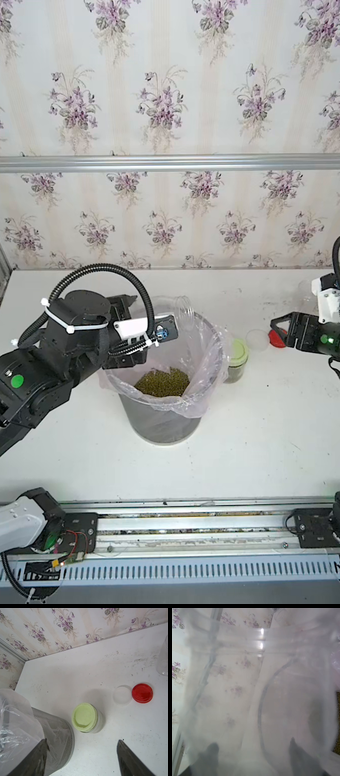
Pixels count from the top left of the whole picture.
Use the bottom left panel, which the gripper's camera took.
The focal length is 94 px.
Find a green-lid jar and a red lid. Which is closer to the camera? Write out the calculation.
Green-lid jar: pixel (87, 717), depth ≈ 27.9 cm
Red lid: pixel (142, 693), depth ≈ 32.1 cm
Comparison: 27.9 < 32.1
Closer: green-lid jar
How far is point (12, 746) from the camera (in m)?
0.150
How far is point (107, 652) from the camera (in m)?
0.459
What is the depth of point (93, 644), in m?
0.525
